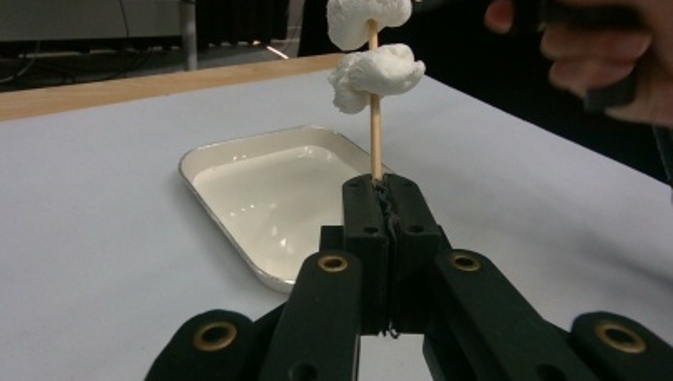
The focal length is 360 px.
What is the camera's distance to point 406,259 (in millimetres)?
78

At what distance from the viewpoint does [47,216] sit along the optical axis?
0.23m

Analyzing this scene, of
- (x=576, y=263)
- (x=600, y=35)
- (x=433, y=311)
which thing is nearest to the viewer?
(x=433, y=311)

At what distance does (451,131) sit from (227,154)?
0.907 feet

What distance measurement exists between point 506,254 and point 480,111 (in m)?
0.30

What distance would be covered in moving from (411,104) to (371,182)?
402 millimetres

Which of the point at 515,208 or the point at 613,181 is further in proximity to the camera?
the point at 613,181

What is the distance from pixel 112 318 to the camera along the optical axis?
0.18 m

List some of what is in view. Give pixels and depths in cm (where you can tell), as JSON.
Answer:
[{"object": "tray", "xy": [189, 166], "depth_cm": 27.1}, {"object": "thin wooden skewer", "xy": [373, 144]}]

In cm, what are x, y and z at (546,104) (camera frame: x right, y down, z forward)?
(43.6, -17.8, 74.1)

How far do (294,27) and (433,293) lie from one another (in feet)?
8.74

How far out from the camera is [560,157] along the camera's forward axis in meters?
0.45

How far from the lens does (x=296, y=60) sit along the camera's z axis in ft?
1.93

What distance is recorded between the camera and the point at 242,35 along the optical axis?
2229 mm

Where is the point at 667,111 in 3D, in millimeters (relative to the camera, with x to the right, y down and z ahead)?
(189, -45, 202)

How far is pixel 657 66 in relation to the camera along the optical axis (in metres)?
0.19

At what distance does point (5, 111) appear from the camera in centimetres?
33.8

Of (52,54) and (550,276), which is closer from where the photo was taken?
(550,276)
